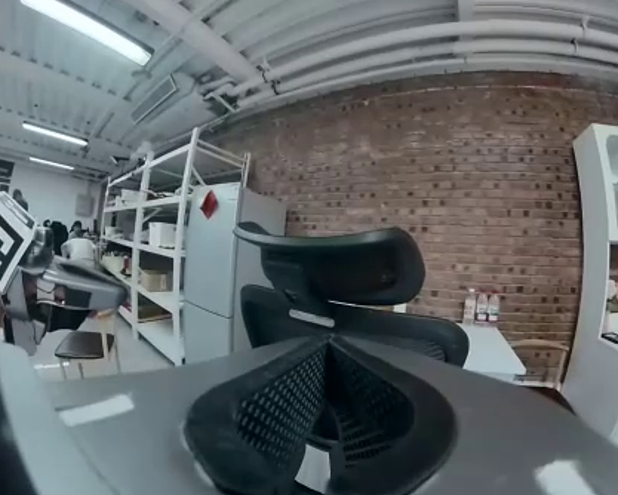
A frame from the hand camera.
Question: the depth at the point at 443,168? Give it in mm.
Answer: The point at 443,168 sits about 1274 millimeters away.

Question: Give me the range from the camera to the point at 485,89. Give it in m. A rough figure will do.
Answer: 1.09 meters from the camera.

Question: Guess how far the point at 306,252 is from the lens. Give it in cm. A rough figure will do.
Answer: Somewhere near 30 centimeters.

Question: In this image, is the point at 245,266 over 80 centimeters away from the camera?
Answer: yes

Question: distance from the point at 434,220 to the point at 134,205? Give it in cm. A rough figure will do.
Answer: Roughly 298 centimeters in a straight line.

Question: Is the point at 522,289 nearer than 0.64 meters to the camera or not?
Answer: no

